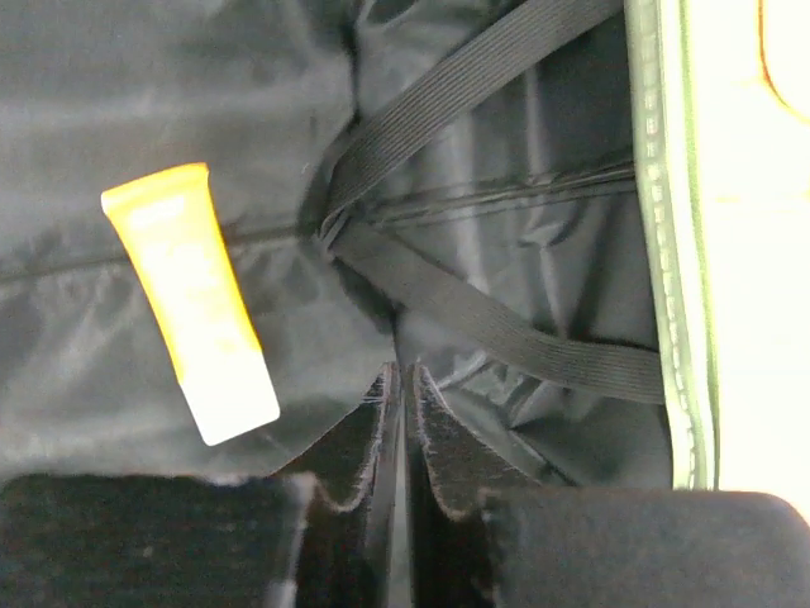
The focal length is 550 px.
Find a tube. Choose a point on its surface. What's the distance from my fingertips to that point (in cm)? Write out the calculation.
Where the fingertips would meet: at (400, 373), depth: about 14.9 cm
Tube: at (160, 208), depth: about 22.4 cm
Forward = object depth - fingertip depth = 22.4 - 14.9 = 7.5 cm
Right of the fingertips: about -10.0 cm
Down from the fingertips: about -5.9 cm
Total distance = sqrt(forward^2 + right^2 + down^2) = sqrt(7.5^2 + (-10.0)^2 + (-5.9)^2) = 13.8 cm
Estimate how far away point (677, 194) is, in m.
0.209
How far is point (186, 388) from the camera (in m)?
0.226
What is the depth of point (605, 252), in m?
0.246
